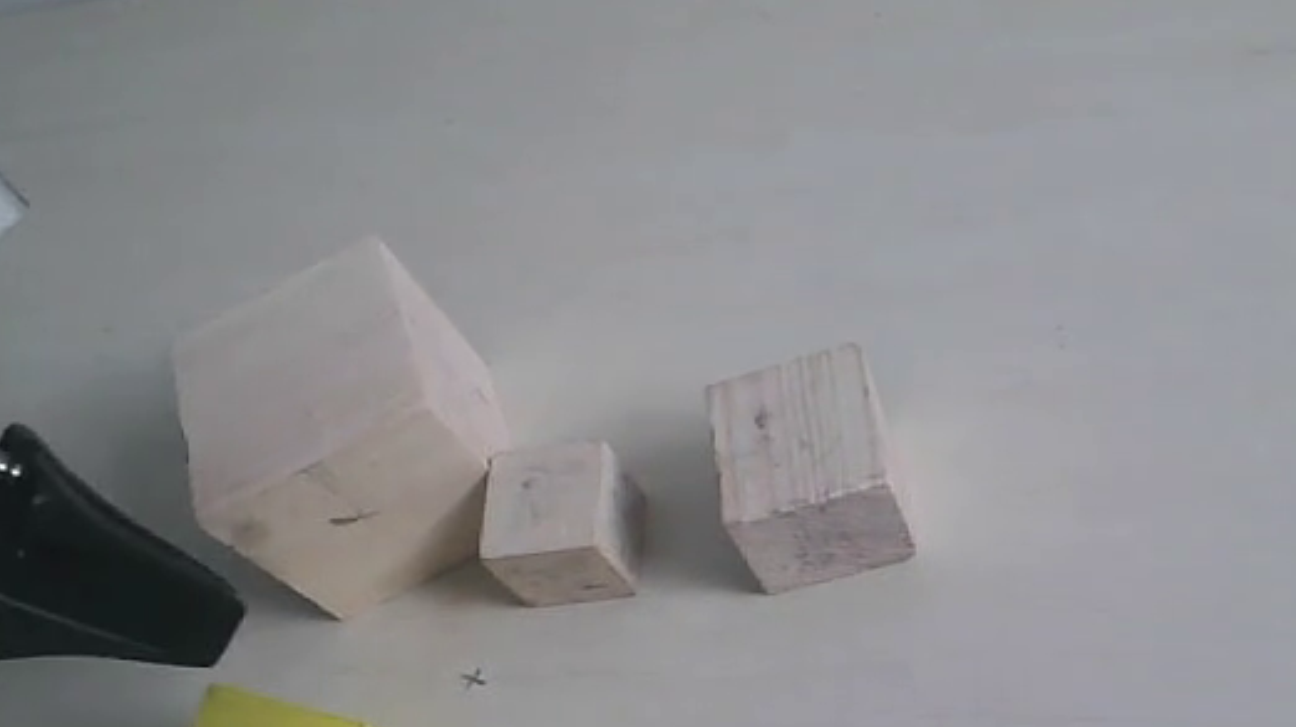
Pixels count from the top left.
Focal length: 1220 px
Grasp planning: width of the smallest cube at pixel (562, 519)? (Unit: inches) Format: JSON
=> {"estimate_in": 2.1}
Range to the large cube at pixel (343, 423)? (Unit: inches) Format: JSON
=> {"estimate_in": 14.6}
